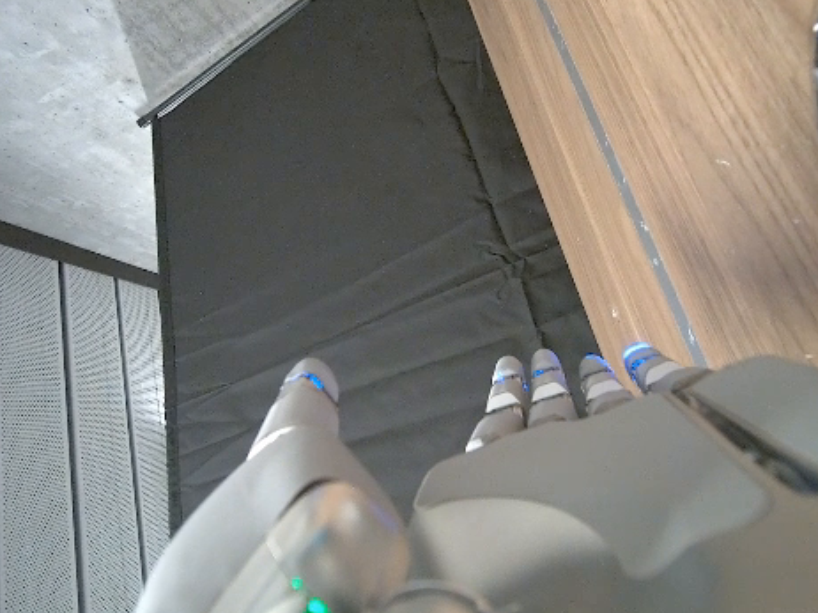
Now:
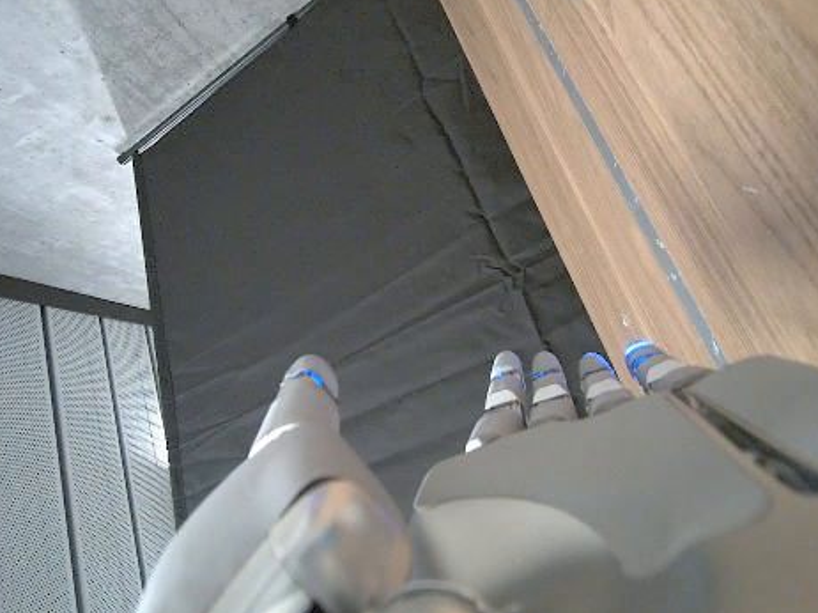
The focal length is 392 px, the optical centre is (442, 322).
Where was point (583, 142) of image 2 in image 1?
[579, 121]
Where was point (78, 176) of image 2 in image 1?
[99, 136]
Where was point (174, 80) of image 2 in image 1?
[195, 46]
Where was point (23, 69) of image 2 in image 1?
[50, 26]
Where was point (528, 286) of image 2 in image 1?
[527, 275]
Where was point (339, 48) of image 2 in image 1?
[358, 23]
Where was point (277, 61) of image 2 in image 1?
[296, 33]
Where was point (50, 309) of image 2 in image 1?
[68, 266]
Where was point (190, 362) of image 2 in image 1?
[192, 325]
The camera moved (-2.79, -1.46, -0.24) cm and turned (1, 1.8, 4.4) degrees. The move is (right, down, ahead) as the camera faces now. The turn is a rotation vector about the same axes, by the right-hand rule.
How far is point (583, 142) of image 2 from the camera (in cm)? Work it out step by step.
In image 1: (579, 121)
Lens distortion: small, but non-square pixels can throw off triangulation
Estimated depth: about 33.1 cm
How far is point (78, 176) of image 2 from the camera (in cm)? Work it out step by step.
In image 1: (99, 136)
Lens distortion: small, but non-square pixels can throw off triangulation
Estimated depth: about 110.5 cm
